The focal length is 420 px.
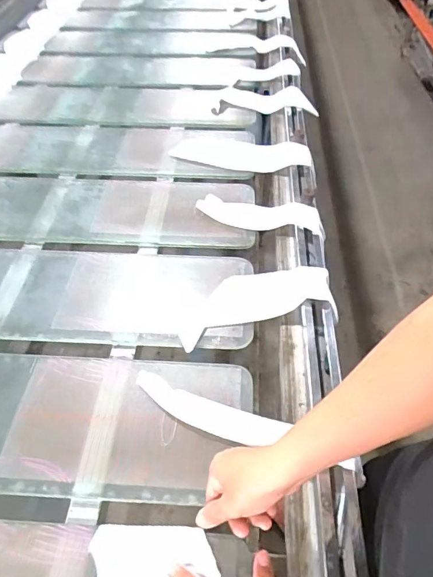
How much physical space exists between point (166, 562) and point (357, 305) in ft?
4.694

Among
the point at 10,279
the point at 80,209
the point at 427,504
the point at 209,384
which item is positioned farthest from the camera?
the point at 80,209

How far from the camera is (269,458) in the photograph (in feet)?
1.385

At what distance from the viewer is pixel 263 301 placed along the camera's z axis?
707 mm

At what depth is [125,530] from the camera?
0.505 m

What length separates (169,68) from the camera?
135.1 centimetres

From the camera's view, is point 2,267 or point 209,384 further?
point 2,267

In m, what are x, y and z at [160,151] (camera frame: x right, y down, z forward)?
(-0.136, -0.333, 1.031)

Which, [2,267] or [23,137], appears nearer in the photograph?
[2,267]

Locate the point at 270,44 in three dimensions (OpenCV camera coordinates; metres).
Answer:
(0.180, -0.817, 1.418)

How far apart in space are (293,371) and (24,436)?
0.391 metres

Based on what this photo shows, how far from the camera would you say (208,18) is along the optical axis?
166.6 centimetres

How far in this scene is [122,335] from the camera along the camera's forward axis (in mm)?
681

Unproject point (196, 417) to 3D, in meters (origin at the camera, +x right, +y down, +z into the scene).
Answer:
(-0.027, 0.178, 0.585)

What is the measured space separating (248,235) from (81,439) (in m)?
0.471

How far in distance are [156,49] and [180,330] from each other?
116.5cm

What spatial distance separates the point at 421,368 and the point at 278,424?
267mm

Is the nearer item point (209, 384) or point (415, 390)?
point (415, 390)

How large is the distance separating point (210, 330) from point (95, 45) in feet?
3.966

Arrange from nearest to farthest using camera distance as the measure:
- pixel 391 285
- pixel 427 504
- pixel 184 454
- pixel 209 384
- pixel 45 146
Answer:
pixel 427 504 < pixel 184 454 < pixel 209 384 < pixel 45 146 < pixel 391 285

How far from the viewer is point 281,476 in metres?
0.417

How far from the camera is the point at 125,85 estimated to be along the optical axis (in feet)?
4.059

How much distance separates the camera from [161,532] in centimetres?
50.2
